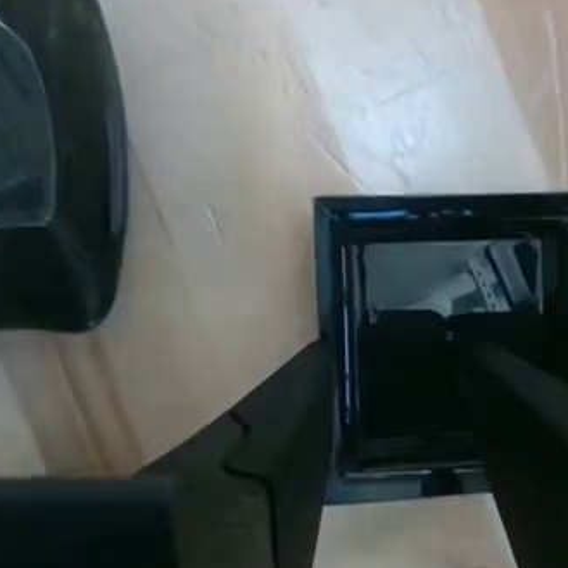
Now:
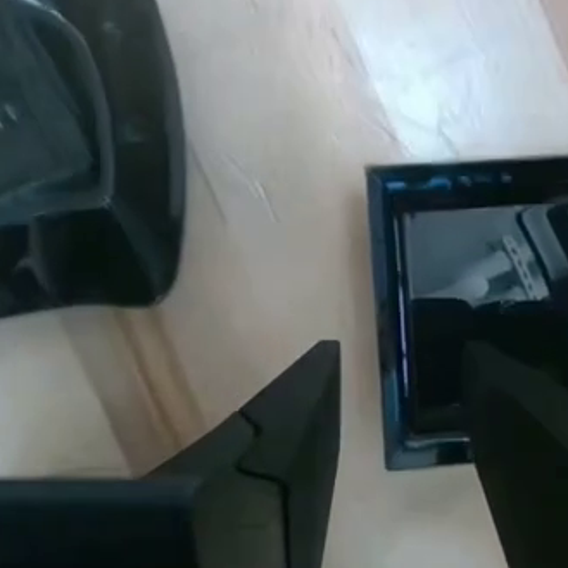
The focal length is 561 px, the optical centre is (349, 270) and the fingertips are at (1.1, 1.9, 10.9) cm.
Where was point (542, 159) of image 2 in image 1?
[492, 195]
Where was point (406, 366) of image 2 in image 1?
[348, 398]
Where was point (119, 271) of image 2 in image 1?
[56, 294]
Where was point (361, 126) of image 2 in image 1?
[312, 154]
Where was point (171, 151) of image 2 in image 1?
[113, 169]
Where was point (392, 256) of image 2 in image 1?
[339, 287]
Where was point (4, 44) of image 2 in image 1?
out of view
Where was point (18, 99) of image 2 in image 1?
out of view
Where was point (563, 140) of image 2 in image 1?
[512, 177]
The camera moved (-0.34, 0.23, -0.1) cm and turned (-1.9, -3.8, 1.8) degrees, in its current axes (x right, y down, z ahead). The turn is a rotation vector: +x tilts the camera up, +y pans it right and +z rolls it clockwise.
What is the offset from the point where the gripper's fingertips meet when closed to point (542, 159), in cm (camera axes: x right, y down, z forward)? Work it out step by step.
Match in image 1: (492, 195)
Lens distortion: small, but the point shifts too little to triangulate reliably
Estimated depth ≈ 11.4 cm
Right of the camera = (x - centre x) × depth / focal length = (542 - 349) × 11.4 / 561 = 3.9 cm
Down from the camera = (y - centre y) × depth / focal length = (159 - 270) × 11.4 / 561 = -2.3 cm
From the fingertips = (right, down, depth) - fingertips = (3.9, -2.3, 11.4) - (1.1, 1.9, 10.9) = (2.8, -4.2, 0.5) cm
Between the fingers? no
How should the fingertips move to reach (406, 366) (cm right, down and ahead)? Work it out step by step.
Match in image 1: (348, 398)
Lens distortion: small
With the camera's turn undone = (348, 398) rotated by (1.9, 3.8, -1.8) degrees = (389, 378)
Disparity in x = 389 - 406 = -17 px
Pixels from centre = 389 - 349 = 40 px
Depth = (focal length × move right - pixels from centre × move ahead) / disparity = (561 × (-0.34) - 40 × (-0.1)) / (-17) = (-190.74 - (-4)) / (-17) = -186.74 / (-17) = 11.0 cm
Right of the camera = (x - centre x) × depth / focal length = (406 - 349) × 11.0 / 561 = 1.1 cm
Down from the camera = (y - centre y) × depth / focal length = (366 - 270) × 11.0 / 561 = 1.9 cm
From the fingertips = (right, down, depth) - fingertips = (1.1, 1.9, 11.0) - (1.1, 1.9, 10.9) = (0.0, 0.0, 0.1) cm
Between the fingers? yes
